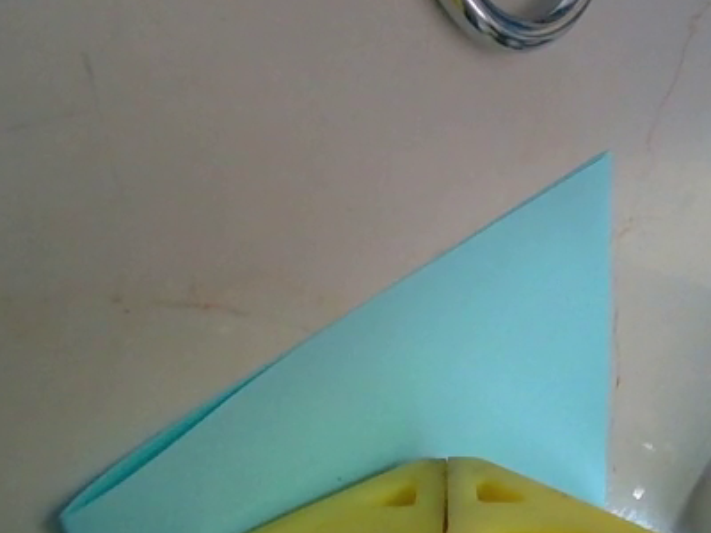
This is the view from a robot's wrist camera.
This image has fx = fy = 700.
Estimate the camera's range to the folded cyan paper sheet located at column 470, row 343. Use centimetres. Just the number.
10.1
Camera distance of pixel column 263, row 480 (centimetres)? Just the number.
7.7
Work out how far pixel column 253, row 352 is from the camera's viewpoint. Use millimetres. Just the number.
72
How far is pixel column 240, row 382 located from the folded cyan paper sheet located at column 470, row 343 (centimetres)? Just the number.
4.0
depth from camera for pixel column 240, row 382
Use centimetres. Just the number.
7.2
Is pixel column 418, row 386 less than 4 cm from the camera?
no
